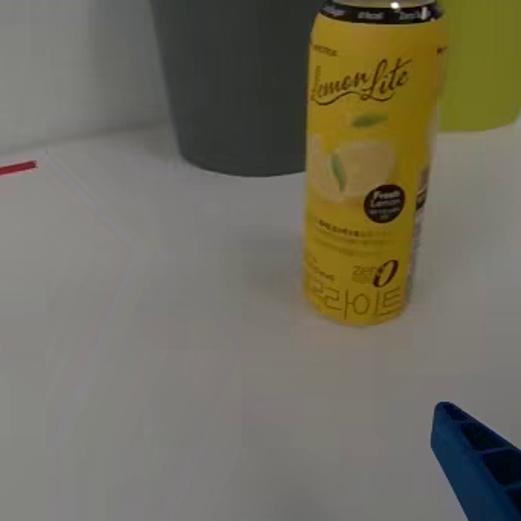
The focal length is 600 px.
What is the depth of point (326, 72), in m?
0.274
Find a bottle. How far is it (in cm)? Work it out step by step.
Position in the image: (370, 176)
Edge pixels: (307, 104), (435, 117)
Size in pixels = sqrt((435 - 307)^2 + (117 - 104)^2) = 129 px
Physical size: about 6.0 cm
Depth = focal length * physical size / size in pixels = 600 * 6.0 / 129 = 27.9 cm
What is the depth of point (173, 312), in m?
0.361
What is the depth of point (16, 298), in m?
0.385
